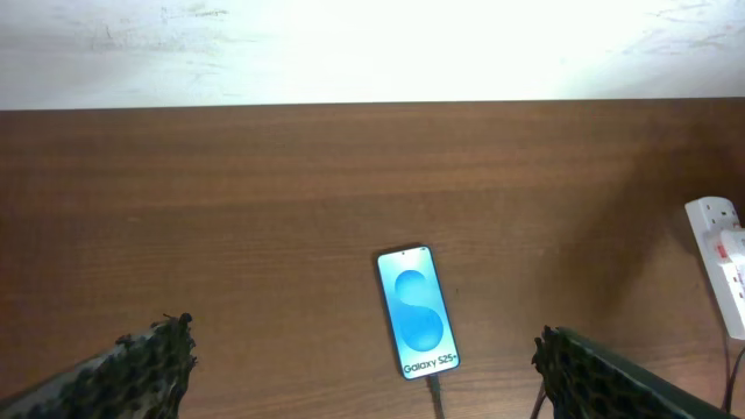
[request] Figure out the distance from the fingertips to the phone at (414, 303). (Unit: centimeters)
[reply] 40.5
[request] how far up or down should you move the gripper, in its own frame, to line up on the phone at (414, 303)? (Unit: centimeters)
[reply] down 25.0
